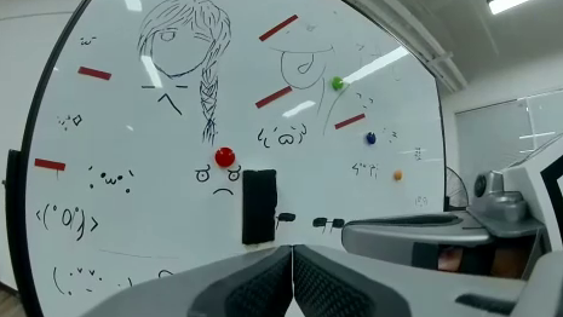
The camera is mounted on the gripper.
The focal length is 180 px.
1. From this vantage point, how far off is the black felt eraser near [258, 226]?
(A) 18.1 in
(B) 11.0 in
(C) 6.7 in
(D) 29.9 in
B
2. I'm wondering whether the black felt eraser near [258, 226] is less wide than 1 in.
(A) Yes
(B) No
B
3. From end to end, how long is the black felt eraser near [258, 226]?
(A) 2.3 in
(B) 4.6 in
B
